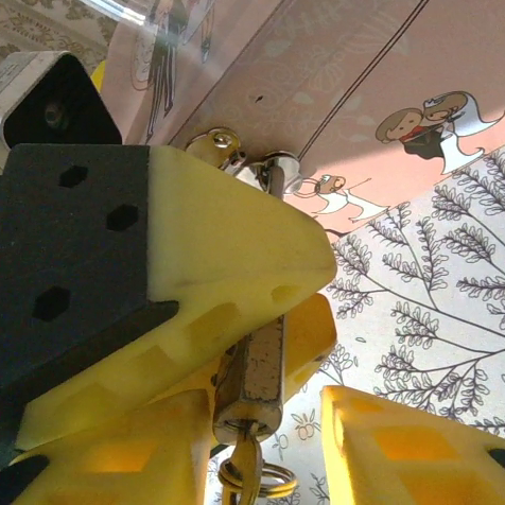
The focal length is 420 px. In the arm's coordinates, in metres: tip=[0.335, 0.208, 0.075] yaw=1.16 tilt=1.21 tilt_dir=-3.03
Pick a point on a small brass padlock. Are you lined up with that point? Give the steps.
Small brass padlock: pixel (263, 367)
Spot straight below the gripper: (266, 407)
Offset right in the picture ≈ 0.018 m
Offset up in the picture ≈ 0.004 m
Picture right, in the arm's axes = (cos(yaw), sin(yaw)) = (cos(1.16), sin(1.16)) = (0.399, 0.917)
Picture up, in the arm's axes = (-sin(yaw), cos(yaw)) = (-0.917, 0.399)
Move = offset right × picture right + offset up × picture up = 0.018 × (0.399, 0.917) + 0.004 × (-0.917, 0.399) = (0.004, 0.018) m
Goal = tip + move = (0.335, 0.208) + (0.004, 0.018) = (0.339, 0.226) m
Distance to move = √(0.004² + 0.018²) = 0.018 m
Lined up (within 0.02 m)? 0.018 < 0.02, so yes
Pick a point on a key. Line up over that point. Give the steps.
Key: pixel (249, 470)
Spot straight below the gripper: (266, 407)
Offset right in the picture ≈ 0.003 m
Offset up in the picture ≈ -0.013 m
Picture right, in the arm's axes = (cos(yaw), sin(yaw)) = (cos(1.16), sin(1.16)) = (0.399, 0.917)
Picture up, in the arm's axes = (-sin(yaw), cos(yaw)) = (-0.917, 0.399)
Move = offset right × picture right + offset up × picture up = 0.003 × (0.399, 0.917) + (-0.013) × (-0.917, 0.399) = (0.013, -0.002) m
Goal = tip + move = (0.335, 0.208) + (0.013, -0.002) = (0.348, 0.206) m
Distance to move = √(0.013² + (-0.002)²) = 0.013 m
Already lined up (within 0.02 m)? 0.013 < 0.02, so yes
